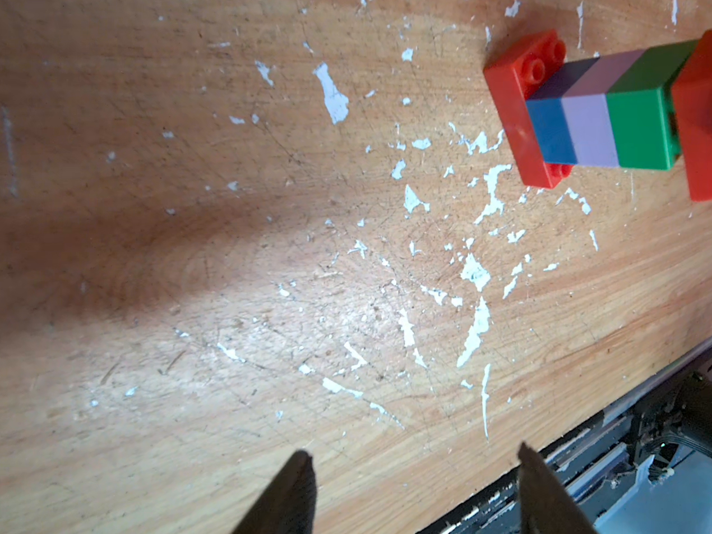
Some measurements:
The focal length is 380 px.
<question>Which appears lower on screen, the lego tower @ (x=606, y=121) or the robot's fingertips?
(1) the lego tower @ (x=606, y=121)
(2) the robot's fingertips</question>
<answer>(2)</answer>
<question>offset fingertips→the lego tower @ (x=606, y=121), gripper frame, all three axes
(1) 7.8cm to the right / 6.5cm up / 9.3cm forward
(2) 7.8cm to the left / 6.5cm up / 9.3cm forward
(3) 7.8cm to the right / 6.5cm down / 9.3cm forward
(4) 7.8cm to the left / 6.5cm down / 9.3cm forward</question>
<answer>(1)</answer>
